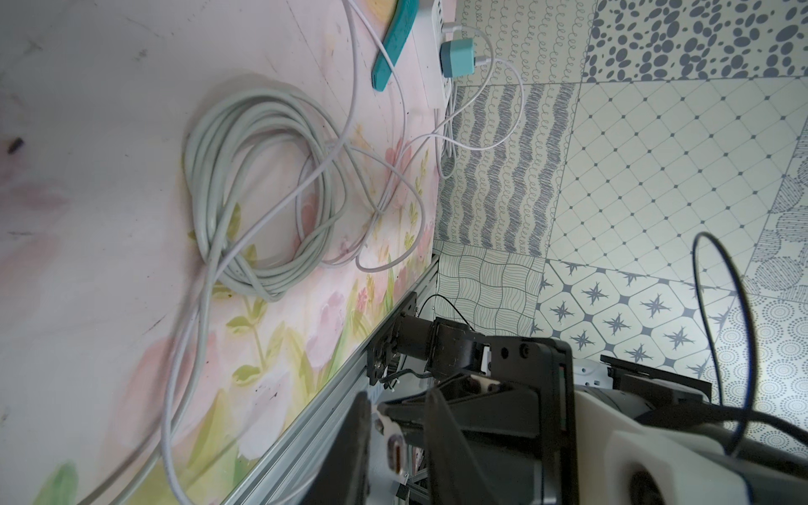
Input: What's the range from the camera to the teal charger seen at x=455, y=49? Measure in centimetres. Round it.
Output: 40 centimetres
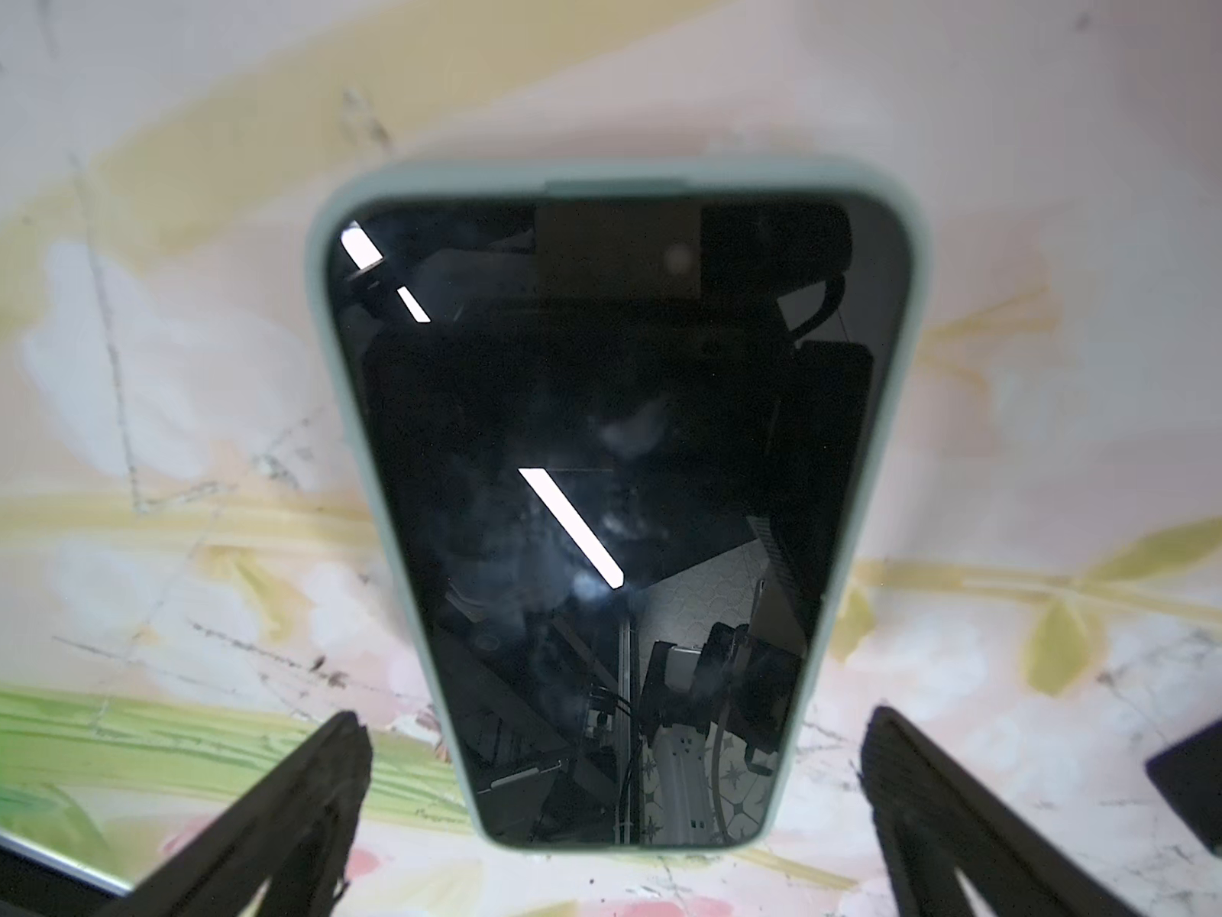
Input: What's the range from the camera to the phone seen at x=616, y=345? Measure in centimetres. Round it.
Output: 7 centimetres
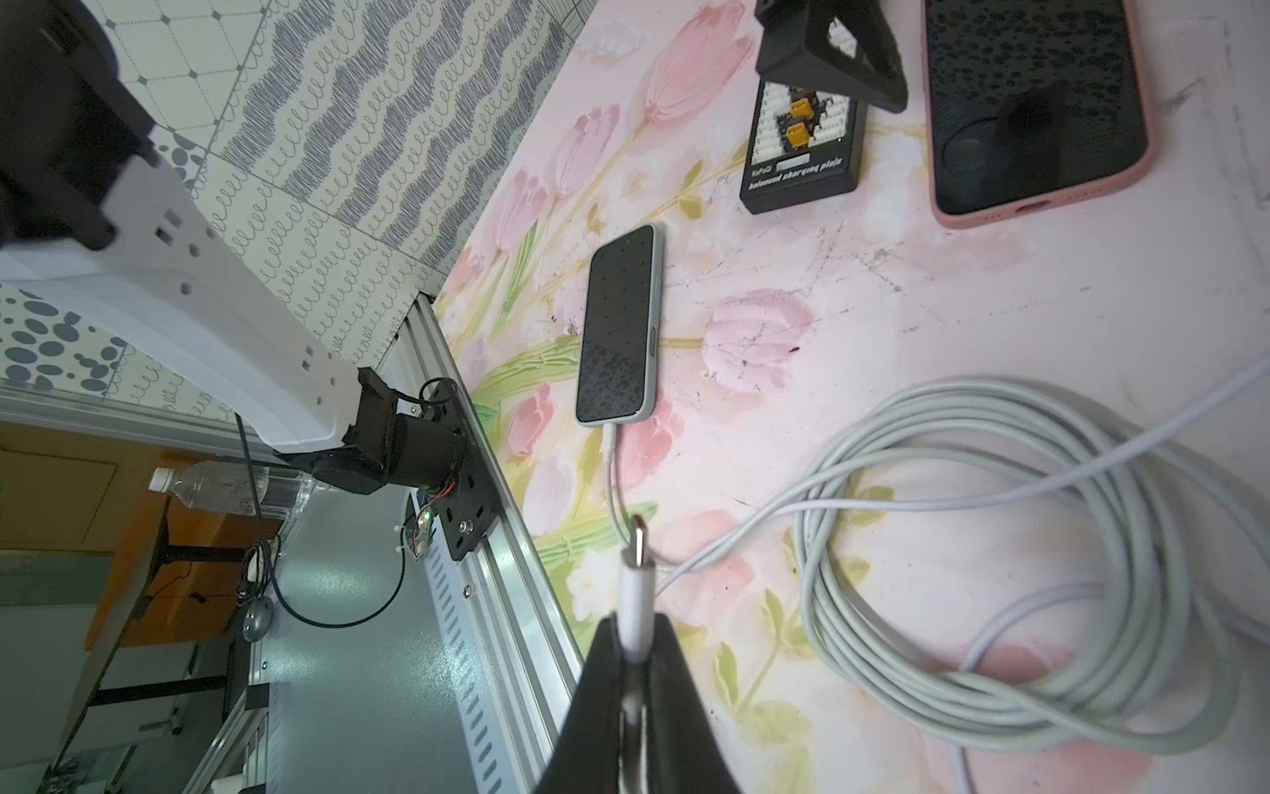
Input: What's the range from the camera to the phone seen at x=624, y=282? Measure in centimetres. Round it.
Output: 36 centimetres
